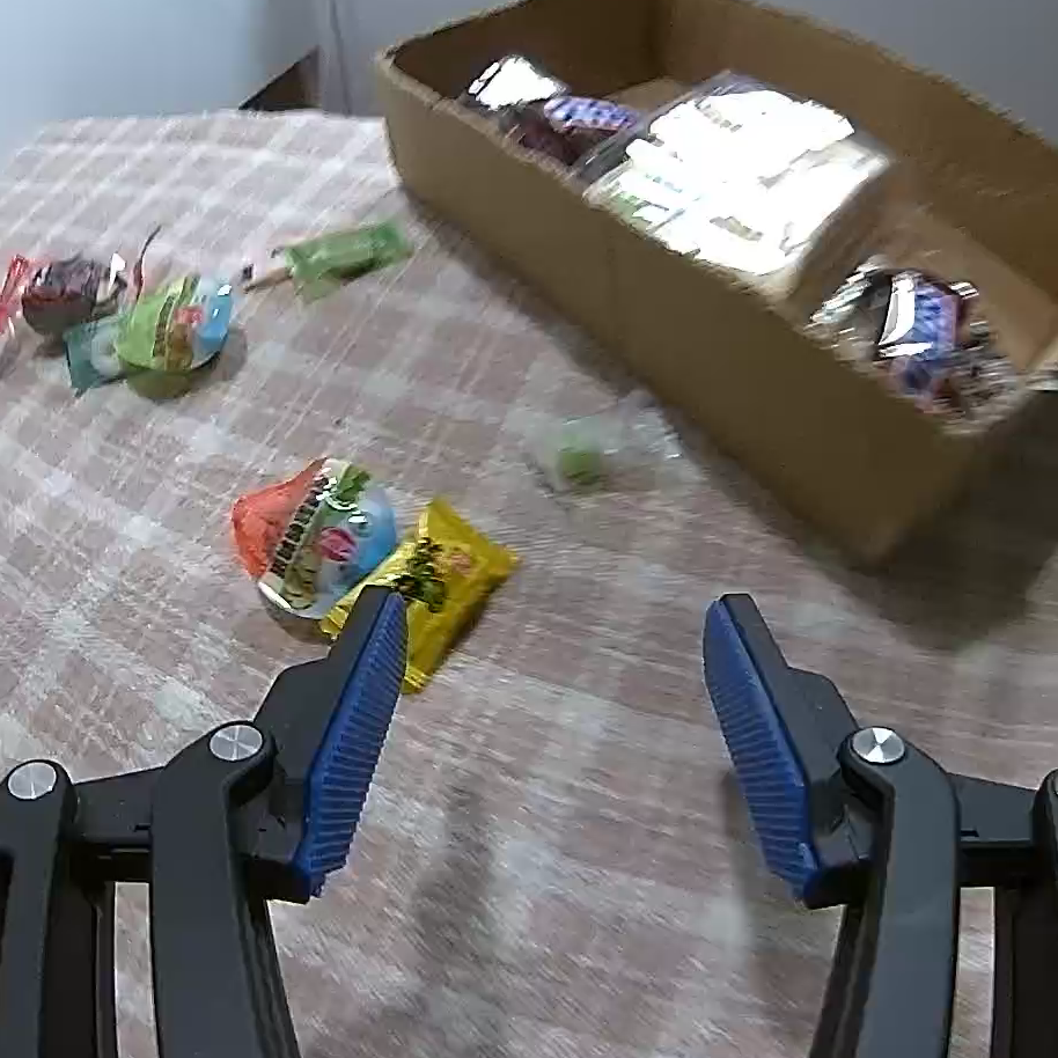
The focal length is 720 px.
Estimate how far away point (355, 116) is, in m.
0.821
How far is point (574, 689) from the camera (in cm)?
16.2
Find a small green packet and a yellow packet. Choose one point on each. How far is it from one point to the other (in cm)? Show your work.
Small green packet: pixel (328, 259), depth ≈ 25.6 cm
Yellow packet: pixel (443, 568), depth ≈ 17.1 cm
Difference in the image plane ≈ 11.3 cm
Depth difference = 25.6 − 17.1 = 8.5 cm
Distance = √(difference in the image plane² + depth difference²) = √(11.3² + 8.5²) = 14.1 cm
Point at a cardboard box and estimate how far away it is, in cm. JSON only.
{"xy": [984, 203], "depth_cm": 23.7}
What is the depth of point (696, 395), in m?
0.197
